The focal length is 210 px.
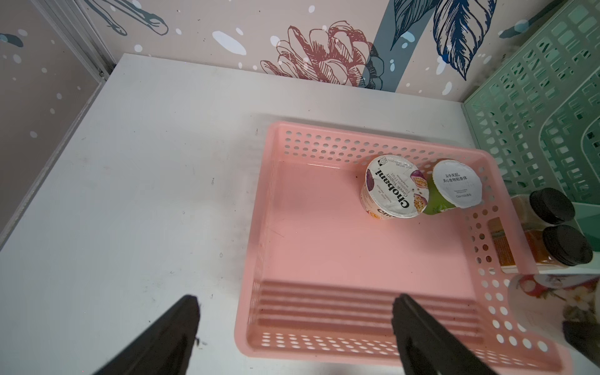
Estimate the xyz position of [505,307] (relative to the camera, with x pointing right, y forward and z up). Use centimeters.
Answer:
(26.6, 26.8, -14.9)

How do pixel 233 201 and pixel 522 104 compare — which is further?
pixel 522 104

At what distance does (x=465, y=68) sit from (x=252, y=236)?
0.538 meters

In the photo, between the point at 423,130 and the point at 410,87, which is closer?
the point at 423,130

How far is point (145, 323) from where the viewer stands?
254 mm

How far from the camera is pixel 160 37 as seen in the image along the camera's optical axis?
41.2cm

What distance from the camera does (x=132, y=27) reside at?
40.0 centimetres

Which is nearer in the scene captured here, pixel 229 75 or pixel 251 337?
pixel 251 337

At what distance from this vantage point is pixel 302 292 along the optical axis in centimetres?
28.5

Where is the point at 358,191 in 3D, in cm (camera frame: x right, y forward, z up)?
(10.5, 35.6, -1.3)

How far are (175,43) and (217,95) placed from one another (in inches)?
5.14

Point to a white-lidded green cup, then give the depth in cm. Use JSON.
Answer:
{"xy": [456, 184], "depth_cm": 30.0}

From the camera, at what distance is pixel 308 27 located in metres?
0.392

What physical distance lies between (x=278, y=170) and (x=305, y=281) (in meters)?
0.166

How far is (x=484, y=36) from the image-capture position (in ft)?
1.291

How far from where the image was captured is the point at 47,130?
36.9 centimetres

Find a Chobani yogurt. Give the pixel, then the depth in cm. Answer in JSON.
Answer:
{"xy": [394, 190], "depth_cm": 30.2}

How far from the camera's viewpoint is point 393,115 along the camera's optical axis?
1.446 feet

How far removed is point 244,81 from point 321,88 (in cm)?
16.1

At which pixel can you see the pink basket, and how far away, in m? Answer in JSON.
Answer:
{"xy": [324, 341], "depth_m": 0.232}
